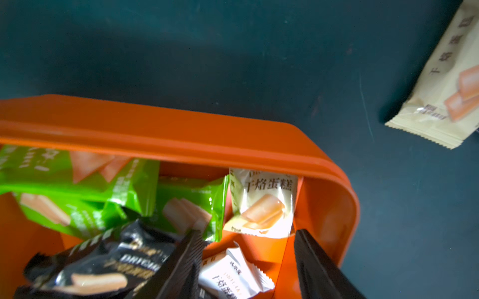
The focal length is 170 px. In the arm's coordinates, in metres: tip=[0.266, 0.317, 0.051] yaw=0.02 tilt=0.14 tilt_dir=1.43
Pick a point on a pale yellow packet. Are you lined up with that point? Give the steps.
Pale yellow packet: pixel (438, 114)
Going straight down, the gripper lands at: (240, 219)
Gap right in the picture: about 0.124 m
Gap up in the picture: about 0.065 m
Picture right, in the arm's axes = (cos(yaw), sin(yaw)) = (cos(0.02), sin(0.02)) = (1.000, 0.020)
Picture up, in the arm's axes = (-sin(yaw), cos(yaw)) = (-0.020, 1.000)
Move = gap right * picture right + gap up * picture up = 0.124 * (1.000, 0.020) + 0.065 * (-0.020, 1.000) = (0.123, 0.067) m
Target = tip + move = (0.266, 0.317) + (0.123, 0.067) = (0.389, 0.384) m
Length of the move = sqrt(0.123^2 + 0.067^2) = 0.140 m
Lined up (within 0.02 m)? 0.140 >= 0.02, so no
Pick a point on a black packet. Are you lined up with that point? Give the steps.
Black packet: pixel (100, 269)
Going straight down, the gripper lands at: (240, 219)
Gap right in the picture: about -0.081 m
Gap up in the picture: about -0.016 m
Picture right, in the arm's axes = (cos(yaw), sin(yaw)) = (cos(0.02), sin(0.02)) = (1.000, 0.020)
Picture up, in the arm's axes = (-sin(yaw), cos(yaw)) = (-0.020, 1.000)
Move = gap right * picture right + gap up * picture up = -0.081 * (1.000, 0.020) + (-0.016) * (-0.020, 1.000) = (-0.081, -0.018) m
Target = tip + move = (0.266, 0.317) + (-0.081, -0.018) = (0.185, 0.299) m
Length of the move = sqrt((-0.081)^2 + (-0.018)^2) = 0.083 m
Lined up (within 0.02 m)? 0.083 >= 0.02, so no
